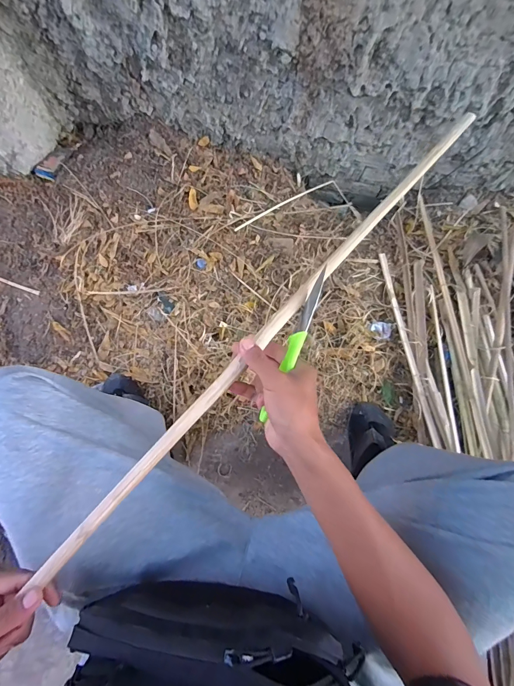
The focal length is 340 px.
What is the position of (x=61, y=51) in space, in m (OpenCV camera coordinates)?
(-0.430, -0.639, 0.748)

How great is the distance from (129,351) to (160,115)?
603 millimetres

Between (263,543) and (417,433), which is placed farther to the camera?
(417,433)

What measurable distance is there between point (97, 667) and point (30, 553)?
15.3 centimetres

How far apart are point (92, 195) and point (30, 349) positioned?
413mm

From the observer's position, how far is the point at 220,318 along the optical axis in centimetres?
86.6

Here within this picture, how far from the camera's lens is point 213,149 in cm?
90.5

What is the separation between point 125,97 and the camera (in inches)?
32.62

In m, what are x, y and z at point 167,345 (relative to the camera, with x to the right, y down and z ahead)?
(-0.223, 0.007, 0.852)

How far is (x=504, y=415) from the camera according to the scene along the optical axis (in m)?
0.75

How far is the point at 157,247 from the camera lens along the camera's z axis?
2.840ft

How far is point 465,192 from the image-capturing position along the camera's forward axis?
0.91 metres

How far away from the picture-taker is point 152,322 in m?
0.85

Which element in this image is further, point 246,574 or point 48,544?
point 246,574

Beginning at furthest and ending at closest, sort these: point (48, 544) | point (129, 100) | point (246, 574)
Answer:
point (129, 100), point (246, 574), point (48, 544)

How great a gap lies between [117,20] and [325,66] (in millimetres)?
425

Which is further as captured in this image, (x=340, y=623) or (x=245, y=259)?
(x=245, y=259)

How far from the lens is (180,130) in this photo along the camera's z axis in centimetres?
89.3

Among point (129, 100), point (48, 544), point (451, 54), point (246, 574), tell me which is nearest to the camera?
point (48, 544)

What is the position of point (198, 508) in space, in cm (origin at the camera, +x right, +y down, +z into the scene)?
(-8.0, 22.5, 46.5)

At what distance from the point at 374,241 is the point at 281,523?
72.0 cm

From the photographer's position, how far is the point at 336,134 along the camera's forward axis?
0.83 meters

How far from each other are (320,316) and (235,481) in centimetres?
44.4
